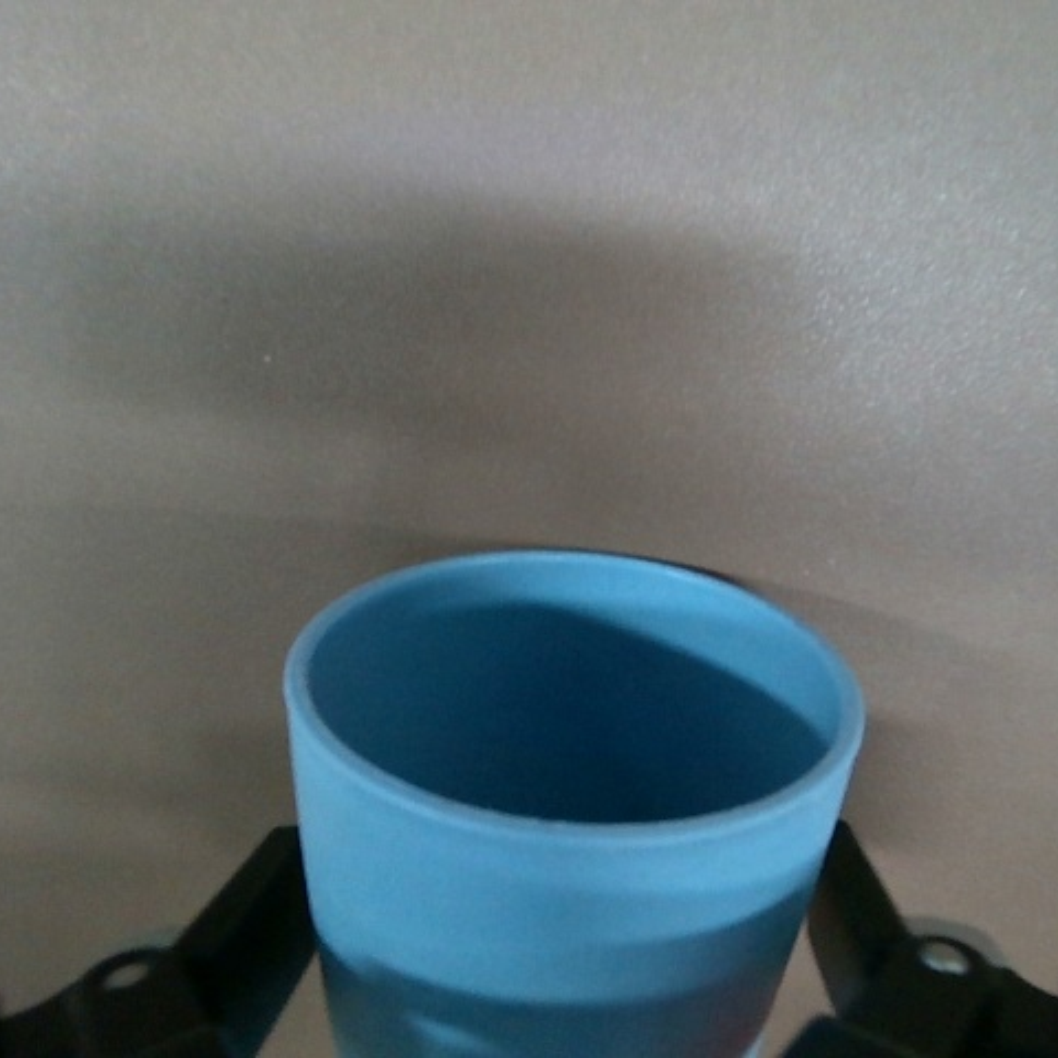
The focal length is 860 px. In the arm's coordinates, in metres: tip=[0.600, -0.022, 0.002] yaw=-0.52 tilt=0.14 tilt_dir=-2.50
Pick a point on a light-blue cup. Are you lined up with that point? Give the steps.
Light-blue cup: pixel (574, 761)
Spot straight below the gripper: (564, 841)
Offset right in the image: about 0.003 m
Offset up in the image: about 0.018 m
Image right, in the arm's axes = (cos(yaw), sin(yaw)) = (cos(-0.52), sin(-0.52)) = (0.868, -0.497)
Image up, in the arm's axes = (-sin(yaw), cos(yaw)) = (0.497, 0.868)
Move = offset right * image right + offset up * image up = 0.003 * (0.868, -0.497) + 0.018 * (0.497, 0.868) = (0.012, 0.014) m
New position = tip + move = (0.600, -0.022) + (0.012, 0.014) = (0.612, -0.008) m
Distance to move = sqrt(0.012^2 + 0.014^2) = 0.018 m
Lined up (within 0.02 m)? 0.018 < 0.02, so yes
